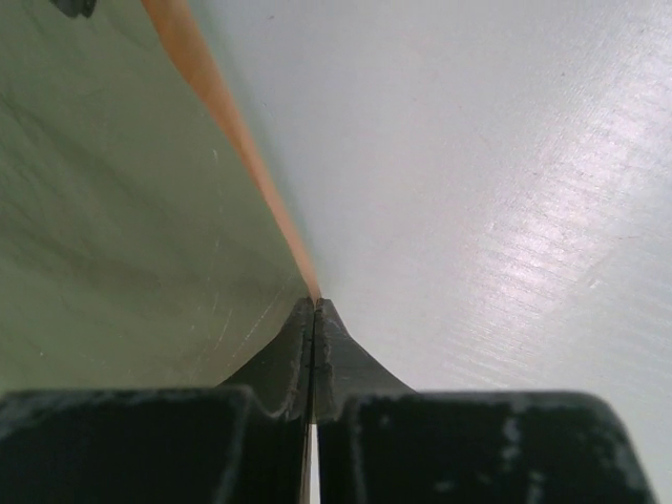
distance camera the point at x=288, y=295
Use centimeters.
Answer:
Approximately 15.8 centimetres.
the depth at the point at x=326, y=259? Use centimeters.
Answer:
Approximately 14.9 centimetres.
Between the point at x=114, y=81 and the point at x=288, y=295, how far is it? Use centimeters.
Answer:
Approximately 8.5 centimetres.
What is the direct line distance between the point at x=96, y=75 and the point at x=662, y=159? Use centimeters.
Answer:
Approximately 15.7 centimetres.
